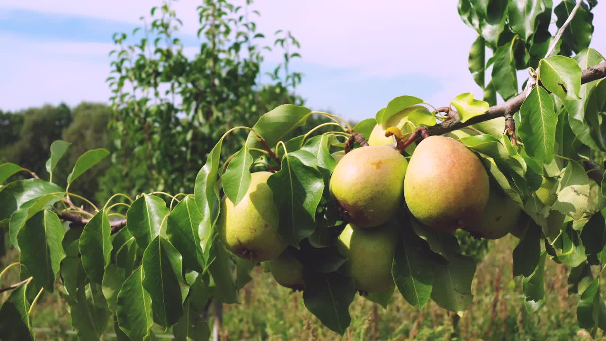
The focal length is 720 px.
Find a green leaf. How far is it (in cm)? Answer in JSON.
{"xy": [208, 194], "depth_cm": 59.1}
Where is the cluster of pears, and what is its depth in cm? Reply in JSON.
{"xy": [378, 207], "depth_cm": 57.1}
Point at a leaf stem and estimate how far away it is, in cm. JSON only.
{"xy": [318, 128], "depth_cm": 59.2}
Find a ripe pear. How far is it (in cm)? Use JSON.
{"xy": [445, 184], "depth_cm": 55.6}
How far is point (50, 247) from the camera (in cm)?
67.2
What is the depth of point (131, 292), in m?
0.65
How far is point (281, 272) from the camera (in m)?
0.62
